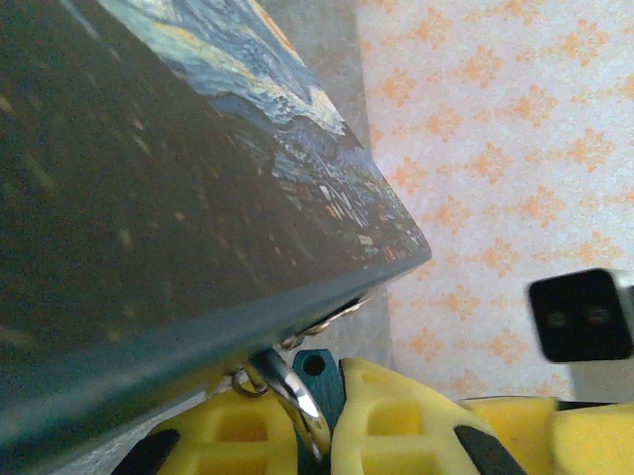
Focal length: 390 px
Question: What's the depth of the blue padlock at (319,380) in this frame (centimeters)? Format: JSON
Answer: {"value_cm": 7.8}

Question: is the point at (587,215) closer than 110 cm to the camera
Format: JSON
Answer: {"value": true}

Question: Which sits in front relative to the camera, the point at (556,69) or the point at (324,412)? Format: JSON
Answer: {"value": "point at (324,412)"}

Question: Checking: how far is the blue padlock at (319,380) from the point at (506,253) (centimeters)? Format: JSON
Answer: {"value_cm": 58.7}

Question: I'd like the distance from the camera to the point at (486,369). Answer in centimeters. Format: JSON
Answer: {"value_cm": 62.1}

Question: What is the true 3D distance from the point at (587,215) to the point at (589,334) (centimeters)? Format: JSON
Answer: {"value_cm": 44.6}

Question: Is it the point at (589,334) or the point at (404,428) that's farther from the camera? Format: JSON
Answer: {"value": "point at (589,334)"}

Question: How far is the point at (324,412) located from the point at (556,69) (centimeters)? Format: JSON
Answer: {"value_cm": 62.3}

